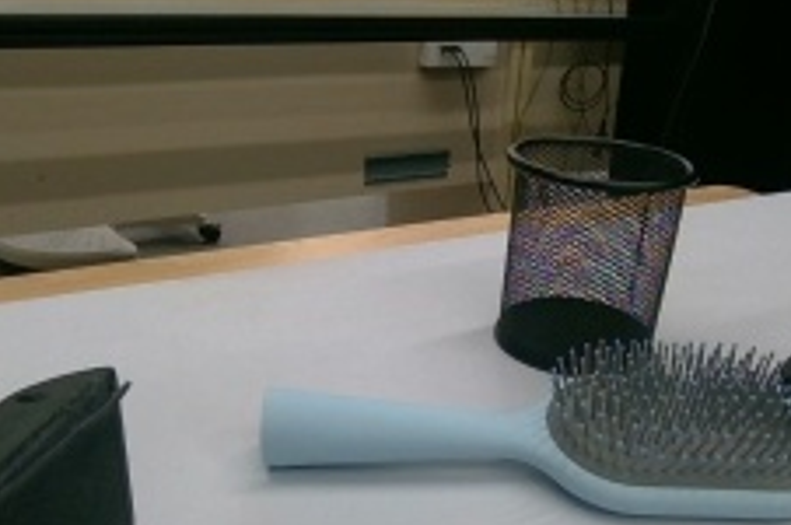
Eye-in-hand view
[request] length the brush handle near <320, 428> please
I need it in inches. No need to be exact. Answer in JSON.
[reply] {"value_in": 4}
[request] Is the brush handle near <320, 428>'s width bigger than 0.4 inches? Answer in JSON.
[reply] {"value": true}
